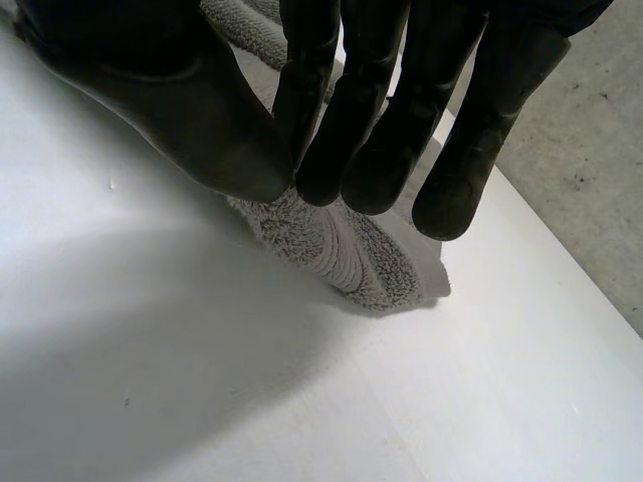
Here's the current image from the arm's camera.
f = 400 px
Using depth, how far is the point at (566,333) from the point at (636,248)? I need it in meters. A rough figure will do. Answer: 0.24 m
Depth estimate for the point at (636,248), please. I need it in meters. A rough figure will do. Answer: 0.55 m
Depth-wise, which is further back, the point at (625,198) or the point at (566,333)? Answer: the point at (625,198)
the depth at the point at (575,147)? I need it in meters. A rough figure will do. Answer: 0.58 m
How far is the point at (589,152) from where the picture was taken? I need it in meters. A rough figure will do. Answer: 0.57 m
